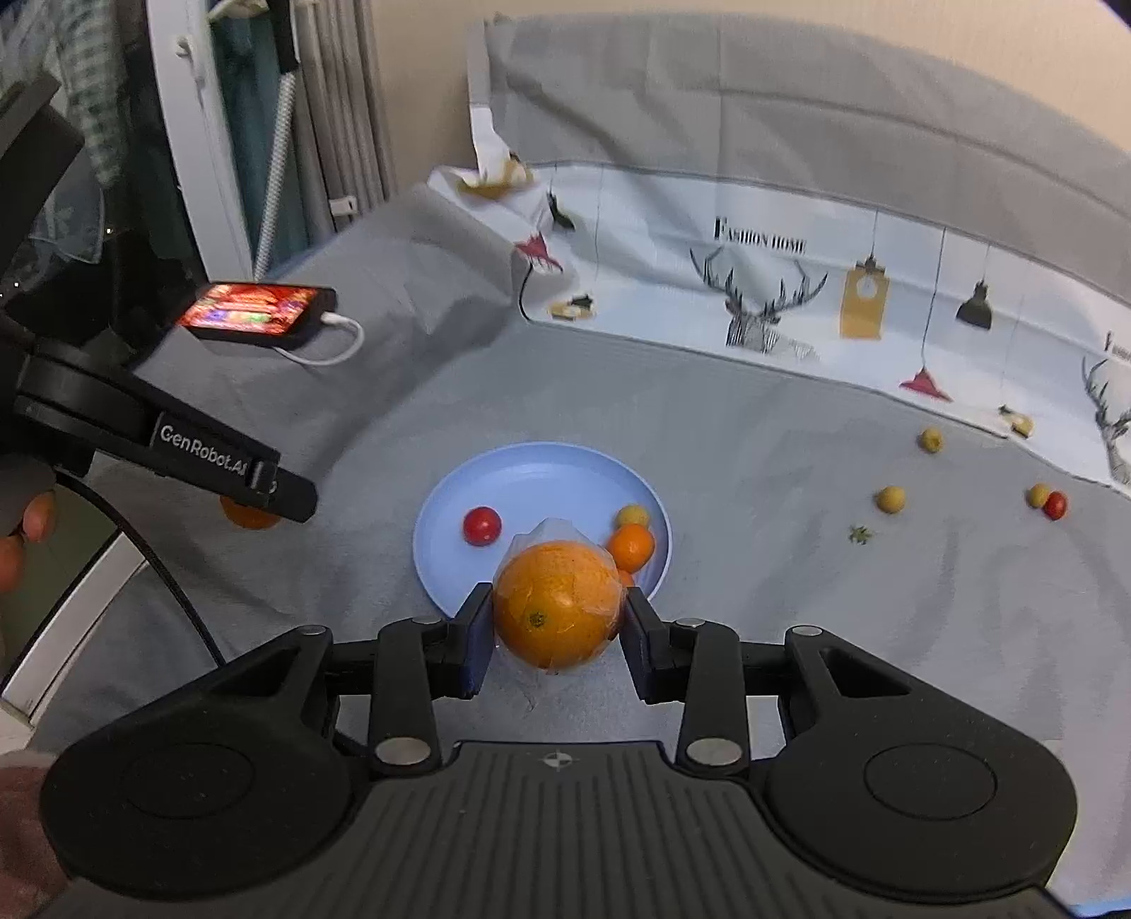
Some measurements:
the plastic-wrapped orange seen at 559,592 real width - 0.03 meters
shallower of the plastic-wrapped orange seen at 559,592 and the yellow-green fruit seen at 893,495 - the plastic-wrapped orange
